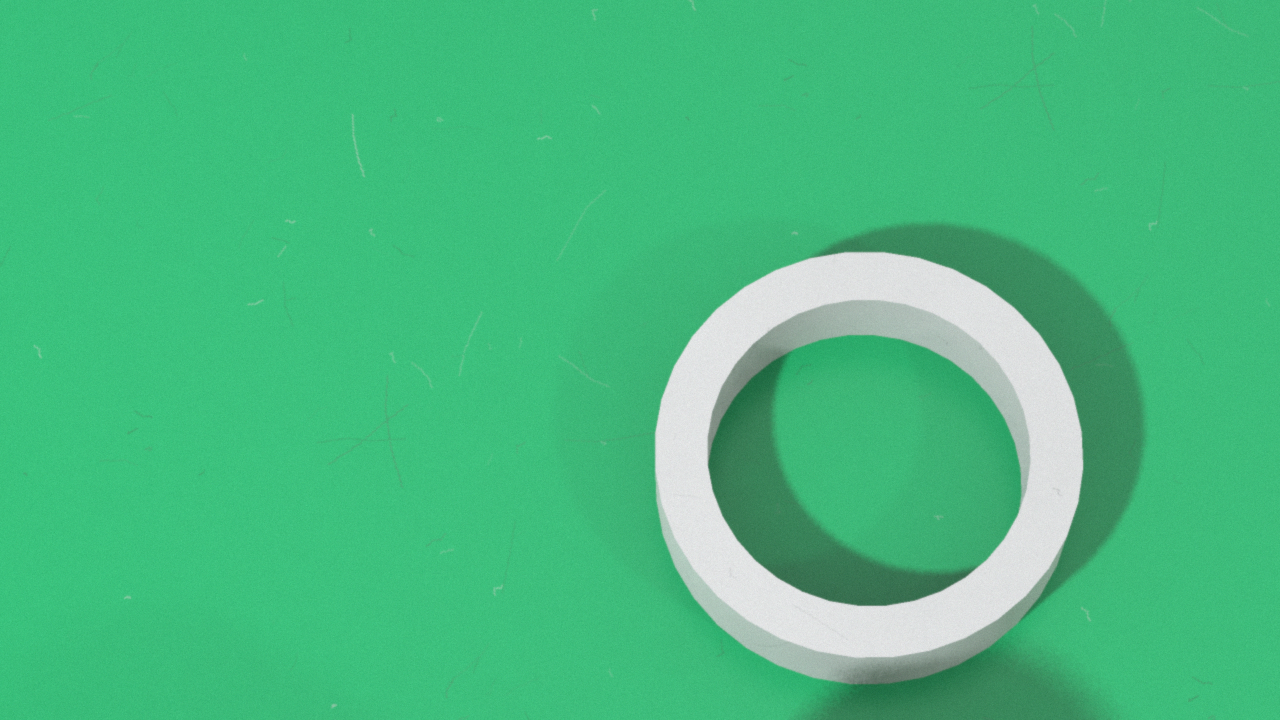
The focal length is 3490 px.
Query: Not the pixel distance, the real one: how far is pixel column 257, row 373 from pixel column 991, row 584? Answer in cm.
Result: 18.7 cm
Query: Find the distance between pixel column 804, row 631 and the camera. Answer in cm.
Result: 80.5 cm
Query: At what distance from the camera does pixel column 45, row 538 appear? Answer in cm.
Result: 84.0 cm
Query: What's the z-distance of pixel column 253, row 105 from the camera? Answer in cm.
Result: 87.9 cm
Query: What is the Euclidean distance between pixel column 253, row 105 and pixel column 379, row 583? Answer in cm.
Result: 13.0 cm
